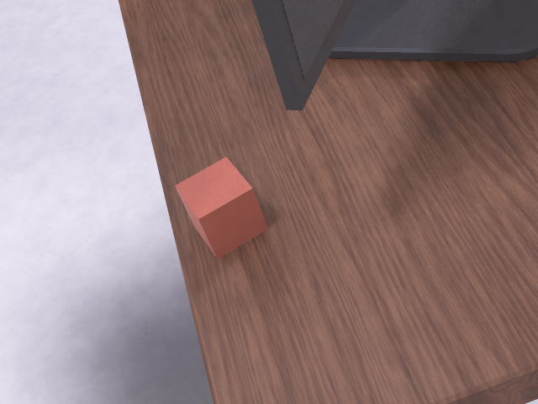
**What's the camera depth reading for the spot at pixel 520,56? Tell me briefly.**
It's roughly 51.1 cm from the lens.

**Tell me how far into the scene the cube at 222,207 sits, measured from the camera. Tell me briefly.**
Somewhere near 44.5 cm.

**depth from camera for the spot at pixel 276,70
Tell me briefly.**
Maybe 35.2 cm.

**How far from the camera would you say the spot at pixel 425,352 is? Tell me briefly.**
38.9 cm or so.

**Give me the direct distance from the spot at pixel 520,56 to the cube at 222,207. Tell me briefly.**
I'd say 21.7 cm.

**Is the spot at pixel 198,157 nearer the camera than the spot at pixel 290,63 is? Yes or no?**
no

